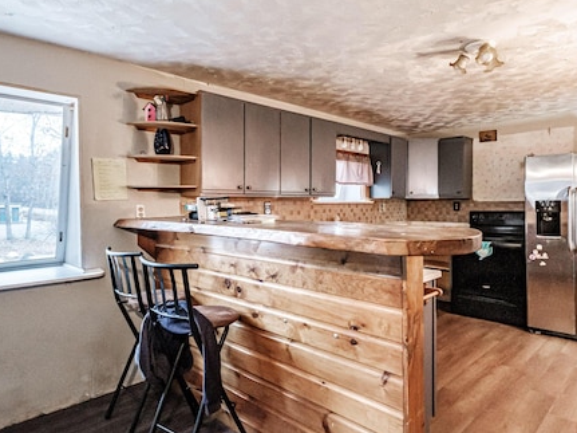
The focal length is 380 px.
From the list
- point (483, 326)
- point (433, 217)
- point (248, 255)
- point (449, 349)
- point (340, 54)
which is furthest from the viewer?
point (433, 217)

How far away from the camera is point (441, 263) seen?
491cm

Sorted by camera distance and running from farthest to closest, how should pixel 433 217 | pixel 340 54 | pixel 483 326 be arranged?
pixel 433 217
pixel 483 326
pixel 340 54

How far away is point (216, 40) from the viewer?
247cm

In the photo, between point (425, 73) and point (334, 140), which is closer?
point (425, 73)

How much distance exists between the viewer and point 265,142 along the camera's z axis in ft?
11.5

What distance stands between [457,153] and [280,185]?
107 inches

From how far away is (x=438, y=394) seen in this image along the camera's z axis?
273 cm

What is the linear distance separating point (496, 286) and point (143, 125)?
4.07m

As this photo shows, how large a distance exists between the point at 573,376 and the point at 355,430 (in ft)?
7.81

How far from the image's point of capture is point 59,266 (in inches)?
118

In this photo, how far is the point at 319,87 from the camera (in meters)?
3.42

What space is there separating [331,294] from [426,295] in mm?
599

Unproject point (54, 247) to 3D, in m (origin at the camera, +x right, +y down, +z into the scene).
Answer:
(-1.78, 0.23, 2.98)

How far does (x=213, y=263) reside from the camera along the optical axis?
2.43m

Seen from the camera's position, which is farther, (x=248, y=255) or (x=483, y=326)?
(x=483, y=326)

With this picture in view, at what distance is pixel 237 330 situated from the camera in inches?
90.4

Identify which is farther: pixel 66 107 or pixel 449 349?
pixel 449 349

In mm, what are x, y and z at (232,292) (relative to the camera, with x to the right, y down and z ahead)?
(-332, 456, 2301)

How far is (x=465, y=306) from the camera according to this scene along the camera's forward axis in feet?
15.0

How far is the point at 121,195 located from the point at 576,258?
167 inches

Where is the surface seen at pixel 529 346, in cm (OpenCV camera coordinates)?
(233, 125, 361)

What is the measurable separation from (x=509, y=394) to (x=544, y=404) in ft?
0.69
